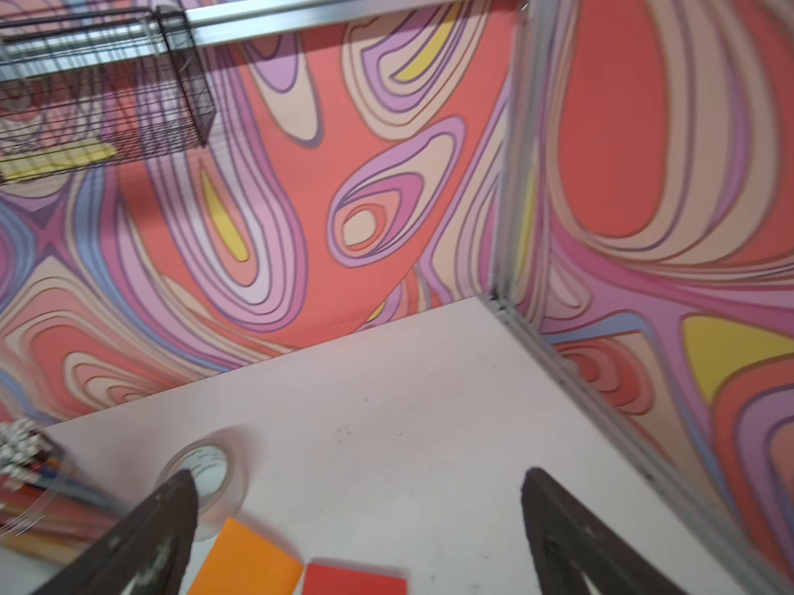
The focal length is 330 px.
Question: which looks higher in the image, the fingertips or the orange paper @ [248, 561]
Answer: The fingertips.

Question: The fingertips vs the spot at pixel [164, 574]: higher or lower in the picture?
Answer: Higher.

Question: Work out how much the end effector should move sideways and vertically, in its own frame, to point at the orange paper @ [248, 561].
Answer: Left by 131 mm, then down by 318 mm.

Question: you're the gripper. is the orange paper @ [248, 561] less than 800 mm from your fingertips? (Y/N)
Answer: Y.

